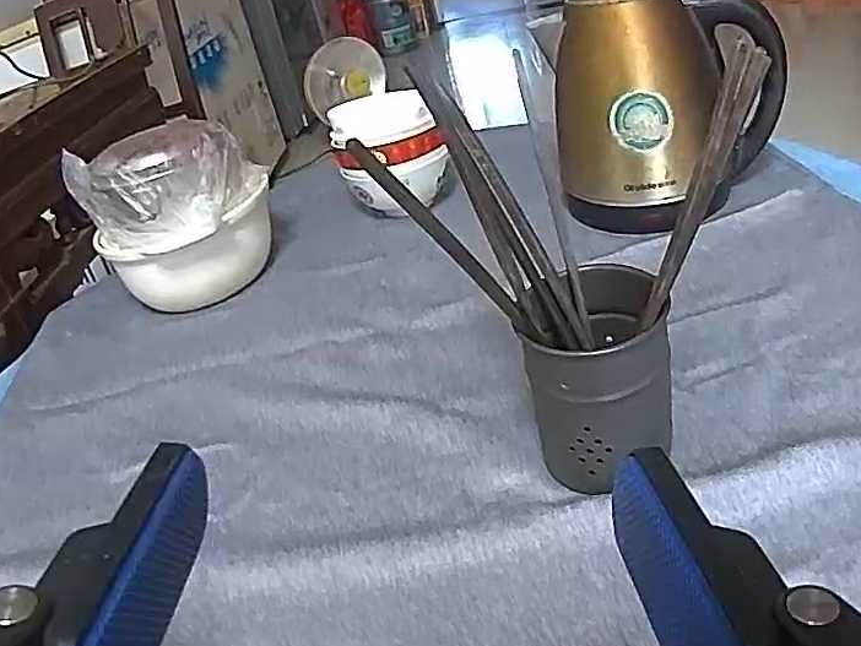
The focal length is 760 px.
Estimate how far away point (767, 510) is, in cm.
33.9
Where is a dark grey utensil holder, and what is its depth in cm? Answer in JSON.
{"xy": [597, 405], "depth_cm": 35.4}
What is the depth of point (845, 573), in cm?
28.7
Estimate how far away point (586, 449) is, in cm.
37.0
